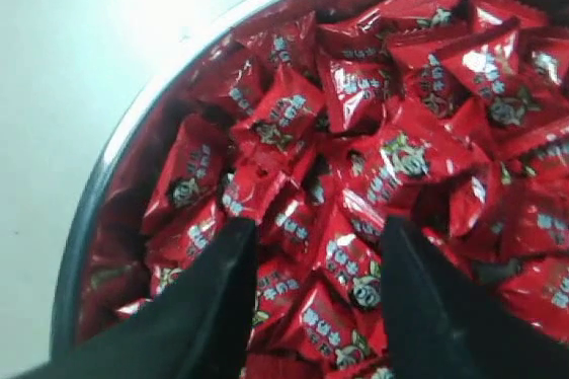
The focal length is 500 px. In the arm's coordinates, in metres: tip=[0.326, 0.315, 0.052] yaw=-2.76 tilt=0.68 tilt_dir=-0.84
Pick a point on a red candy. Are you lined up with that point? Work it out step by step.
Red candy: at (349, 267)
Where the gripper would land, going straight down: (356, 254)
Offset right in the image ≈ -0.003 m
Offset up in the image ≈ -0.004 m
Image right, in the arm's axes = (cos(yaw), sin(yaw)) = (cos(-2.76), sin(-2.76)) = (-0.928, -0.372)
Image up, in the arm's axes = (-sin(yaw), cos(yaw)) = (0.372, -0.928)
Move = offset right × image right + offset up × image up = -0.003 × (-0.928, -0.372) + (-0.004) × (0.372, -0.928) = (0.001, 0.005) m
Goal = tip + move = (0.326, 0.315) + (0.001, 0.005) = (0.327, 0.320) m
Length of the move = √(0.001² + 0.005²) = 0.005 m
Lined up (within 0.02 m)? 0.005 < 0.02, so yes
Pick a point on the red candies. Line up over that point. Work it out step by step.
Red candies: at (405, 155)
Where the gripper would land, going straight down: (356, 254)
Offset right in the image ≈ 0.018 m
Offset up in the image ≈ 0.031 m
Image right, in the arm's axes = (cos(yaw), sin(yaw)) = (cos(-2.76), sin(-2.76)) = (-0.928, -0.372)
Image up, in the arm's axes = (-sin(yaw), cos(yaw)) = (0.372, -0.928)
Move = offset right × image right + offset up × image up = 0.018 × (-0.928, -0.372) + 0.031 × (0.372, -0.928) = (-0.005, -0.035) m
Goal = tip + move = (0.326, 0.315) + (-0.005, -0.035) = (0.321, 0.280) m
Length of the move = √((-0.005)² + (-0.035)²) = 0.035 m
Already lined up (within 0.02 m)? 0.035 ≥ 0.02, so no
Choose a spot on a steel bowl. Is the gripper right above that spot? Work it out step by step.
Steel bowl: at (123, 135)
Where the gripper would land, going straight down: (356, 254)
Offset right in the image ≈ -0.085 m
Offset up in the image ≈ 0.041 m
Image right, in the arm's axes = (cos(yaw), sin(yaw)) = (cos(-2.76), sin(-2.76)) = (-0.928, -0.372)
Image up, in the arm's axes = (-sin(yaw), cos(yaw)) = (0.372, -0.928)
Move = offset right × image right + offset up × image up = -0.085 × (-0.928, -0.372) + 0.041 × (0.372, -0.928) = (0.094, -0.006) m
Goal = tip + move = (0.326, 0.315) + (0.094, -0.006) = (0.420, 0.309) m
Length of the move = √(0.094² + (-0.006)²) = 0.094 m
Lined up (within 0.02 m)? 0.094 ≥ 0.02, so no
